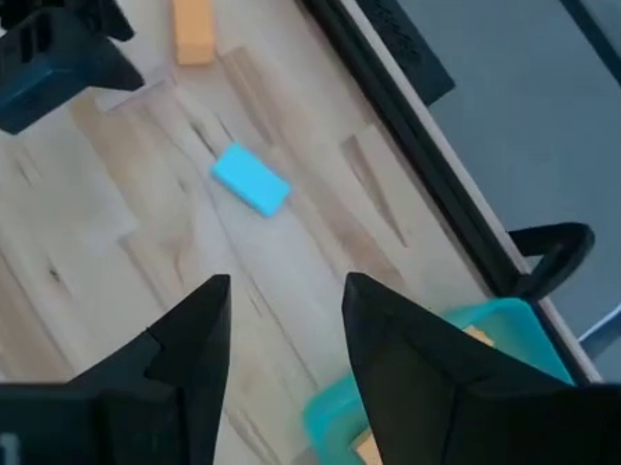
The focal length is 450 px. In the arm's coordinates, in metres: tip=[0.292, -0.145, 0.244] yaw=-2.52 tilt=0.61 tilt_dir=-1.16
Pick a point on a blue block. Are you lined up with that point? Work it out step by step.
Blue block: pixel (251, 180)
Spot straight below the gripper: (212, 316)
Error right in the image ~ 0.028 m
Error up in the image ~ 0.106 m
Image right, in the arm's axes = (cos(yaw), sin(yaw)) = (cos(-2.52), sin(-2.52)) = (-0.813, -0.582)
Image up, in the arm's axes = (-sin(yaw), cos(yaw)) = (0.582, -0.813)
Move = error right * image right + error up * image up = 0.028 * (-0.813, -0.582) + 0.106 * (0.582, -0.813) = (0.039, -0.102) m
Goal = tip + move = (0.292, -0.145) + (0.039, -0.102) = (0.331, -0.247) m
Distance to move = sqrt(0.039**2 + (-0.102)**2) = 0.109 m
Lined up (within 0.02 m)? 0.109 >= 0.02, so no
